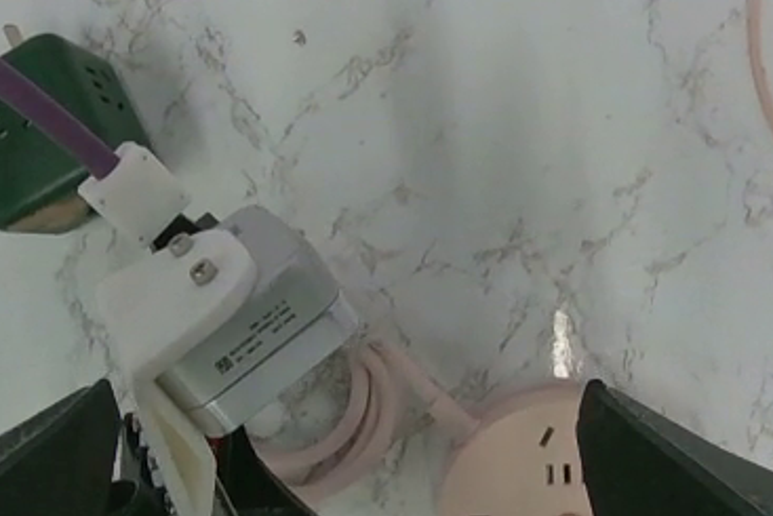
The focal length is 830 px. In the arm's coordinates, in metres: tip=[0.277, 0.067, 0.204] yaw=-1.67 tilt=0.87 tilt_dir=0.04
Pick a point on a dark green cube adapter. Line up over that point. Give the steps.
Dark green cube adapter: at (24, 177)
Going straight down, the gripper lands at: (423, 335)
Offset right in the picture ≈ -0.142 m
Offset up in the picture ≈ 0.060 m
Picture right, in the arm's axes = (cos(yaw), sin(yaw)) = (cos(-1.67), sin(-1.67)) = (-0.099, -0.995)
Picture up, in the arm's axes = (-sin(yaw), cos(yaw)) = (0.995, -0.099)
Move = offset right × picture right + offset up × picture up = -0.142 × (-0.099, -0.995) + 0.060 × (0.995, -0.099) = (0.074, 0.135) m
New position = tip + move = (0.277, 0.067) + (0.074, 0.135) = (0.351, 0.202) m
Distance to move = √(0.074² + 0.135²) = 0.154 m
Already lined up (within 0.02 m)? 0.154 ≥ 0.02, so no
